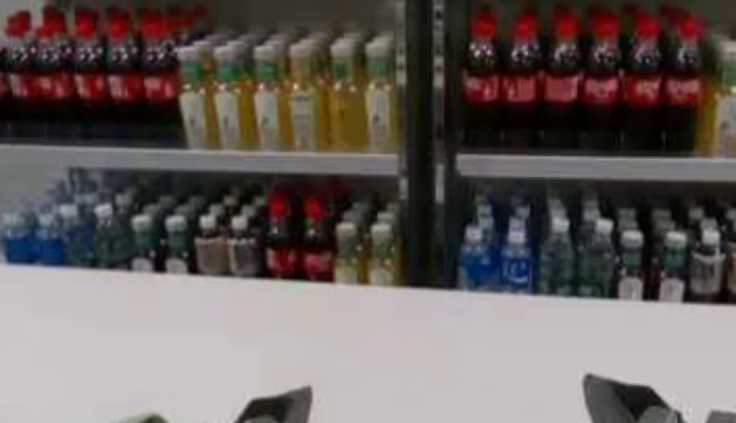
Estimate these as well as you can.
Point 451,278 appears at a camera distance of one hundred thirty-four centimetres.
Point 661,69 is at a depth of one hundred nineteen centimetres.
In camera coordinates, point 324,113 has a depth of one hundred thirty-four centimetres.
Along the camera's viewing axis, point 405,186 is one hundred twenty-two centimetres out.
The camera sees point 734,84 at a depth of one hundred fifteen centimetres.
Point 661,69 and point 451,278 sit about fifty-four centimetres from each other.
